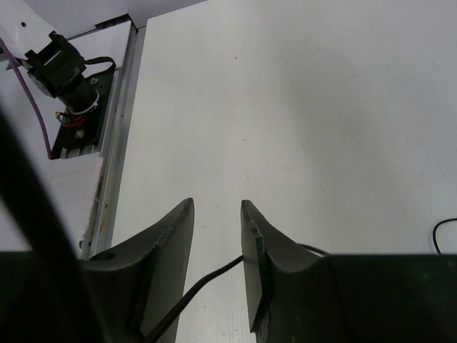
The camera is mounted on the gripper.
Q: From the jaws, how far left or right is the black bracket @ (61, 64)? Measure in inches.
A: 10.6 inches left.
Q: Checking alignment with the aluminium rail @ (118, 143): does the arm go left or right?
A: Left.
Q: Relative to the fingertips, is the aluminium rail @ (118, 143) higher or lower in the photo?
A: Higher.
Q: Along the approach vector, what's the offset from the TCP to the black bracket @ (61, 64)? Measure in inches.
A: 13.4 inches.
